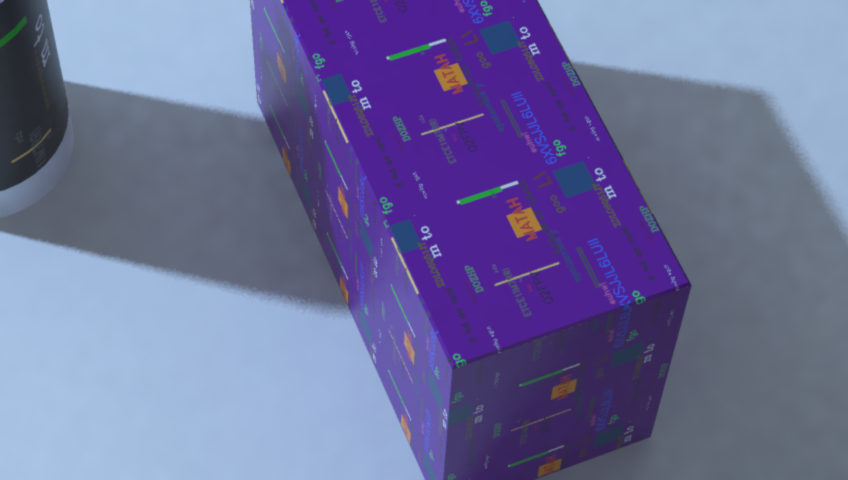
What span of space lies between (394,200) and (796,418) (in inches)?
6.24

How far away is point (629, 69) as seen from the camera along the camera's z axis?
0.724m

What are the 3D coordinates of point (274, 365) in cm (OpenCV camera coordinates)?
(-4.6, 3.9, 66.2)

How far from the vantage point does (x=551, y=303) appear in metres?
0.567

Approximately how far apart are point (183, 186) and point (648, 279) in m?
0.188

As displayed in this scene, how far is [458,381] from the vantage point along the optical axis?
22.23 inches

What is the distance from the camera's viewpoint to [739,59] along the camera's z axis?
0.728 metres

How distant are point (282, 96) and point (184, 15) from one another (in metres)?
0.083

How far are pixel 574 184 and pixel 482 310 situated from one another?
0.048 meters

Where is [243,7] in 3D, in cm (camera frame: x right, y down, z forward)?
(-6.2, -8.0, 73.4)

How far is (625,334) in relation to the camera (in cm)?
58.2

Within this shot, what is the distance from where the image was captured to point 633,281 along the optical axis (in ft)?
1.874

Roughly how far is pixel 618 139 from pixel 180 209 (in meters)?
0.147

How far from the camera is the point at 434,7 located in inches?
24.29

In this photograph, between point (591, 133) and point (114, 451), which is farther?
point (114, 451)

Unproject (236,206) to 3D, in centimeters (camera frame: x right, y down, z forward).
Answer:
(-6.1, -1.1, 69.2)

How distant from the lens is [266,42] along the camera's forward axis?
0.661 metres

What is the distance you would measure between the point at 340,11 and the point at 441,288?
0.096 metres

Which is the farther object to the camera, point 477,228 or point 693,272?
point 693,272

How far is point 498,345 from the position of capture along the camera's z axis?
56.0 centimetres

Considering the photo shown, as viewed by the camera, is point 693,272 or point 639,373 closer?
point 639,373
